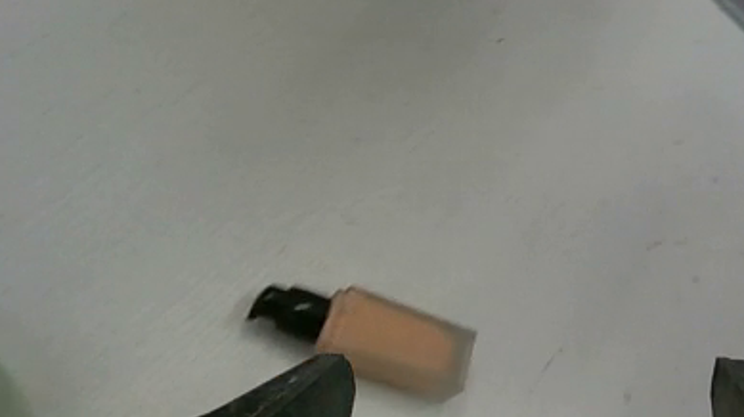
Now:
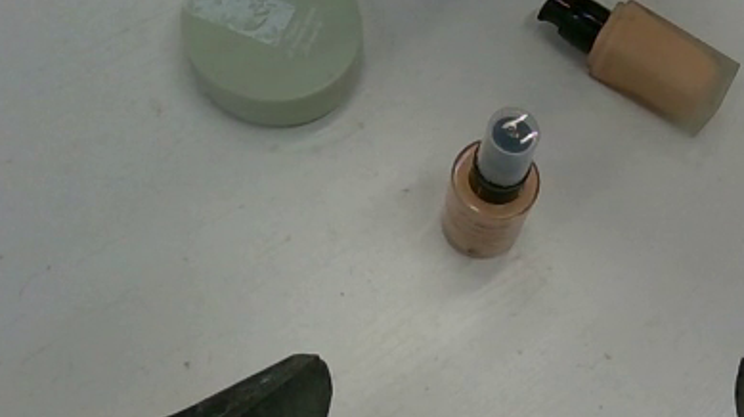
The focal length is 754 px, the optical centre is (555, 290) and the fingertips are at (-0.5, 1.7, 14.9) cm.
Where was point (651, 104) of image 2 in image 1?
[392, 382]
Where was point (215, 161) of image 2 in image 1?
out of view
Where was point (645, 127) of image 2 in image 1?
[392, 408]
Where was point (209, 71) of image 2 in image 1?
out of view
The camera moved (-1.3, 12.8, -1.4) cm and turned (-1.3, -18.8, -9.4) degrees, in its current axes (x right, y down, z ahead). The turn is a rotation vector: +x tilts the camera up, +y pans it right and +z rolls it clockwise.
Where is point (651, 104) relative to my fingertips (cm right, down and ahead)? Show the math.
Match in image 1: (392, 382)
Lens distortion: small
Corrected for the turn = (392, 382) rotated by (1.3, 18.8, 9.4) degrees = (630, 356)
Parallax in y = 356 - 104 = 252 px
Pixels from centre = 356 - 290 = 66 px
Depth = (focal length * move down - pixels from centre * move ahead) / parallax = (754 * 12.8 - 66 * (-1.4)) / 252 = (9651.2 - (-92.4)) / 252 = 9743.6 / 252 = 38.7 cm
Right of the camera = (x - centre x) * depth / focal length = (651 - 555) * 38.7 / 754 = 4.9 cm
Down from the camera = (y - centre y) * depth / focal length = (104 - 290) * 38.7 / 754 = -9.5 cm
From the fingertips = (right, down, depth) - fingertips = (4.9, -9.5, 38.7) - (-0.5, 1.7, 14.9) = (5.4, -11.2, 23.8) cm
Is that point where the fingertips would close? no
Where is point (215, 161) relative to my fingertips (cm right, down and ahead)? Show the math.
Match in image 1: out of view, so can't triangulate
Depth by eye ≈ 33.5 cm
Right of the camera ≈ -15.3 cm
Down from the camera ≈ -5.8 cm
From the fingertips = (right, down, depth) - fingertips = (-15.3, -5.8, 33.5) - (-0.5, 1.7, 14.9) = (-14.8, -7.5, 18.6) cm
Is that point where the fingertips would close? no
